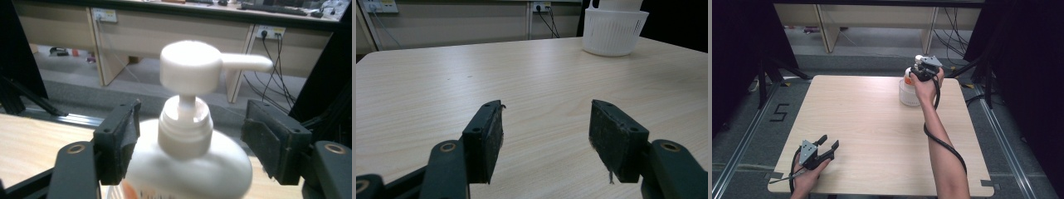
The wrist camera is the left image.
In this image, the depth of the surface at (77, 137) is roughly 37 cm.
The distance from the camera to the surface at (235, 103) comes out to 159 cm.
The distance between the lens and the surface at (295, 76) is 140 cm.
The 3D distance between the surface at (12, 105) and the surface at (235, 103) comes to 174 cm.
